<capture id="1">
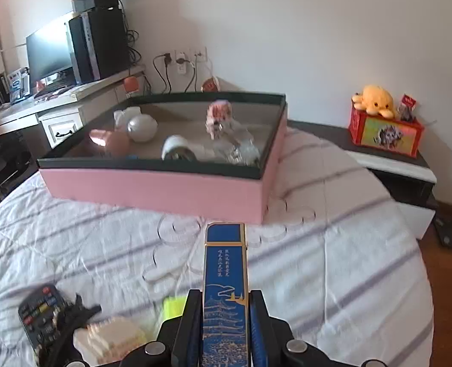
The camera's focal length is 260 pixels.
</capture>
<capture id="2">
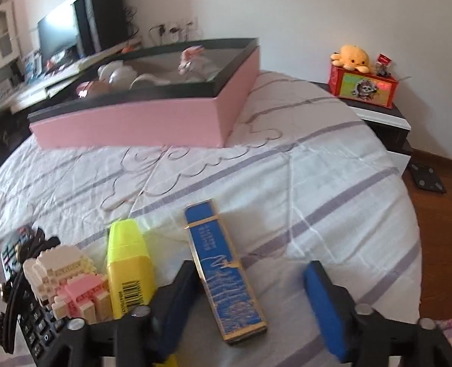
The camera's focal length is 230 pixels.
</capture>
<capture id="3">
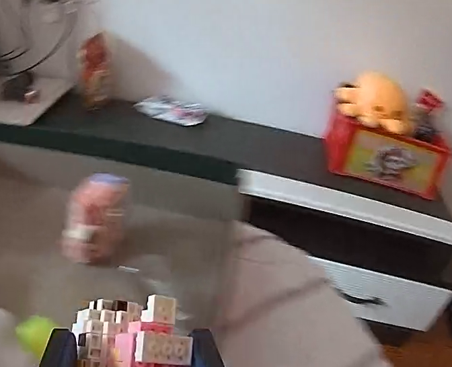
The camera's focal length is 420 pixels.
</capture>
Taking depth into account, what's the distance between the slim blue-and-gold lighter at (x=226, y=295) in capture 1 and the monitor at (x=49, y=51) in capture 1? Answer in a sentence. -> The distance of the slim blue-and-gold lighter at (x=226, y=295) in capture 1 from the monitor at (x=49, y=51) in capture 1 is about 1.828m.
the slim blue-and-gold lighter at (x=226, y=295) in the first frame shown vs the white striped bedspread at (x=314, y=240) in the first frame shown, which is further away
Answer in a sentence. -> In terms of distance to the camera, between the slim blue-and-gold lighter at (x=226, y=295) in the first frame shown and the white striped bedspread at (x=314, y=240) in the first frame shown the larger belongs to the white striped bedspread.
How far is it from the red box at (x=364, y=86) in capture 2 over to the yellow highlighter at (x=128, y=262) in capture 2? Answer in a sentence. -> From the red box at (x=364, y=86) in capture 2 to the yellow highlighter at (x=128, y=262) in capture 2 it is 1.182m.
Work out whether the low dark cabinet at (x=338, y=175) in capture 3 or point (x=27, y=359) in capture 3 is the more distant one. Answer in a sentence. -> Ranking the low dark cabinet at (x=338, y=175) in capture 3 and point (x=27, y=359) in capture 3 by depth, the farther comes out as the low dark cabinet at (x=338, y=175) in capture 3.
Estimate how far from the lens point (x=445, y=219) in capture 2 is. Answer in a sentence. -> In camera coordinates, point (x=445, y=219) in capture 2 has a depth of 0.869m.
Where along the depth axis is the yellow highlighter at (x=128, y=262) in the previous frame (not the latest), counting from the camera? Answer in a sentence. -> In camera coordinates, the yellow highlighter at (x=128, y=262) in the previous frame (not the latest) has a depth of 0.107m.
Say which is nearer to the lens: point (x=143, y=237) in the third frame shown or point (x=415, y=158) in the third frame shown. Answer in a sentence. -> Of point (x=143, y=237) in the third frame shown and point (x=415, y=158) in the third frame shown, the lower depth value goes to point (x=143, y=237) in the third frame shown.
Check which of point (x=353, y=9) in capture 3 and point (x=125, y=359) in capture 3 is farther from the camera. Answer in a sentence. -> As for point (x=353, y=9) in capture 3 and point (x=125, y=359) in capture 3, the farther away is point (x=353, y=9) in capture 3.
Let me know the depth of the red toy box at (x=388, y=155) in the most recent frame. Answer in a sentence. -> The camera depth at the red toy box at (x=388, y=155) in the most recent frame is 1.056m.
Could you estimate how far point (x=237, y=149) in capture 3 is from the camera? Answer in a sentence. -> Point (x=237, y=149) in capture 3 sits 1.113m from the camera.
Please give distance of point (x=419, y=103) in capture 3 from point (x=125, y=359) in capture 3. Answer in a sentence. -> Between point (x=419, y=103) in capture 3 and point (x=125, y=359) in capture 3, the distance is 1.269m.
